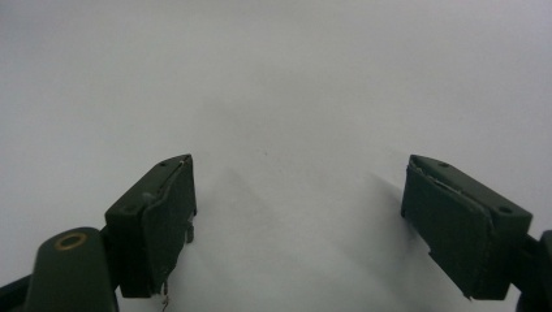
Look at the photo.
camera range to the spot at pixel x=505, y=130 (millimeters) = 150
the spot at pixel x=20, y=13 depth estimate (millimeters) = 164
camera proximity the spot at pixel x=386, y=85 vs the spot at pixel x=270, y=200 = spot at pixel x=270, y=200
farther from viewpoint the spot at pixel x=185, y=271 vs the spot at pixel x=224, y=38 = spot at pixel x=224, y=38
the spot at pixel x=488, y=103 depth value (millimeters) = 159
